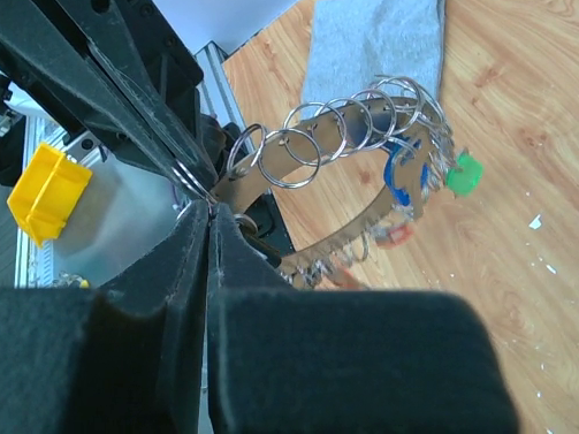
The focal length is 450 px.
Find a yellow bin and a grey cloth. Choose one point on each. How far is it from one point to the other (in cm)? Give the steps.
Yellow bin: pixel (47, 191), depth: about 82.1 cm
Grey cloth: pixel (375, 31), depth: about 56.7 cm
Offset across the image: about 56.7 cm
Depth offset = 82.1 - 56.7 = 25.4 cm
Distance = sqrt(offset across the image^2 + depth offset^2) = sqrt(56.7^2 + 25.4^2) = 62.1 cm
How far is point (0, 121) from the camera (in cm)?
131.7
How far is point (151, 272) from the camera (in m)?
0.09
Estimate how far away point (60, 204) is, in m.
0.85
